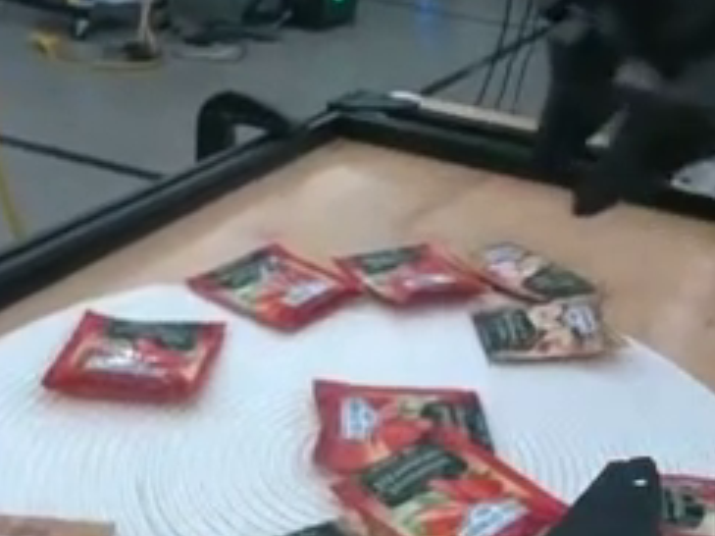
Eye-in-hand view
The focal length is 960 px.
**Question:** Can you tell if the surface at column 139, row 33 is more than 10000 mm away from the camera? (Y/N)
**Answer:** N

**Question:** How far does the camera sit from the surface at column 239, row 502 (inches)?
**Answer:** 15.2 in

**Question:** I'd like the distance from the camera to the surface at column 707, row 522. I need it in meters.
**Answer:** 0.362 m

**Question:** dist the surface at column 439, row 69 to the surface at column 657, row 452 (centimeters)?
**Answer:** 440.4 cm

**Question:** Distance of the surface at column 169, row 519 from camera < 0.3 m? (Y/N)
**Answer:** N

